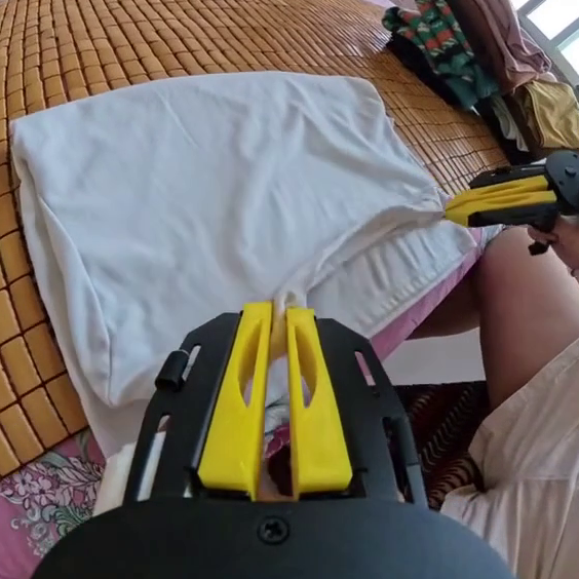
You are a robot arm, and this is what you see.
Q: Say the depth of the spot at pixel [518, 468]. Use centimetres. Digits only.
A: 24.5
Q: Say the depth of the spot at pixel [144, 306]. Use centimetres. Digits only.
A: 21.3
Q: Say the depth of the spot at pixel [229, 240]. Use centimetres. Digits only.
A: 26.1
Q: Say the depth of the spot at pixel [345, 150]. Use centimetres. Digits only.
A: 37.2
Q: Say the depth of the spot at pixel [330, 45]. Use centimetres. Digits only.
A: 50.8
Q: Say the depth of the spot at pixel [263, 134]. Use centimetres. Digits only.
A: 31.9
